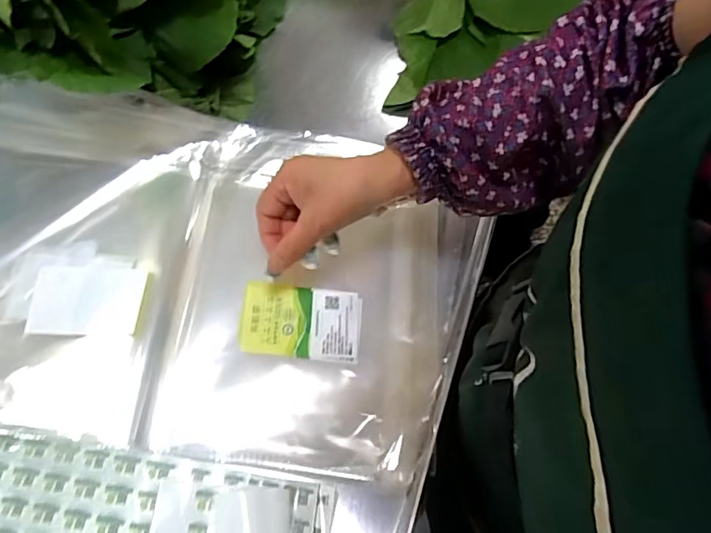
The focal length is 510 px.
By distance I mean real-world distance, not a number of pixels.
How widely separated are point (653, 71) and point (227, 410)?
15.37 inches

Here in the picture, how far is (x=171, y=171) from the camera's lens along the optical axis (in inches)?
19.00

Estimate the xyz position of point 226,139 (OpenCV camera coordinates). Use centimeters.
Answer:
(-13.9, -13.6, 52.5)

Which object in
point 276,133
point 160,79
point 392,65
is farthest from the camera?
point 392,65

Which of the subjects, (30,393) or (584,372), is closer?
(584,372)

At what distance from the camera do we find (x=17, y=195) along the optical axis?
1.405 feet

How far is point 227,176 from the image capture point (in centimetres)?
50.7

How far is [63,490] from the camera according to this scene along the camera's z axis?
1.265 ft

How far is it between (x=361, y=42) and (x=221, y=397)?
0.461m

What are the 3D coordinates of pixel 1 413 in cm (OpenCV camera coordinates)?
(-29.3, 12.1, 40.2)

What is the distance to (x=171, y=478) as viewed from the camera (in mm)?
384

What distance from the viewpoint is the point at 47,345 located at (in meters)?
0.414

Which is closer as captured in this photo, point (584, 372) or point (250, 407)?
point (584, 372)

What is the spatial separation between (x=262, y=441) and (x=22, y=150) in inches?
12.58

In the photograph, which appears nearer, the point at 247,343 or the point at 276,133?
the point at 247,343

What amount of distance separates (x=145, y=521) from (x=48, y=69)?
36.6cm

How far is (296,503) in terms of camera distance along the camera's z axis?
38.4 cm

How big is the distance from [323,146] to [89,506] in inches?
15.10

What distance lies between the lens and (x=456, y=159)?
35.8 centimetres

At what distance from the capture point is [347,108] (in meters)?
0.573

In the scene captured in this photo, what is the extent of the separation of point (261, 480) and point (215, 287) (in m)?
0.166

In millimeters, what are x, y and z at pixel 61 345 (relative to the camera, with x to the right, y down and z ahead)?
(-250, 67, 413)

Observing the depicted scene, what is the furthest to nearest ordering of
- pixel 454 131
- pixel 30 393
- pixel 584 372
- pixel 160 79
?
pixel 160 79 → pixel 30 393 → pixel 454 131 → pixel 584 372
